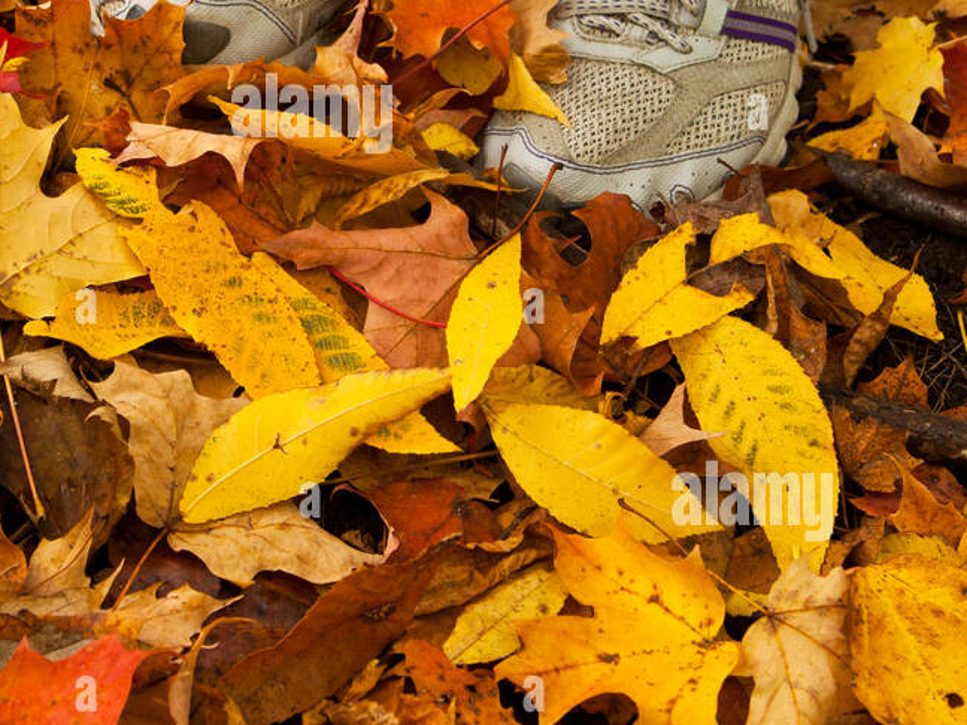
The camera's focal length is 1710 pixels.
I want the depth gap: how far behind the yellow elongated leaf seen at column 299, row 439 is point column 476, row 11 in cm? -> about 13.8cm
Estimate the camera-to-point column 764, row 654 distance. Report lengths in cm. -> about 60.0cm
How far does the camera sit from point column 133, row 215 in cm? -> about 68.0cm
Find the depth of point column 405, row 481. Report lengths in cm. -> about 65.6cm
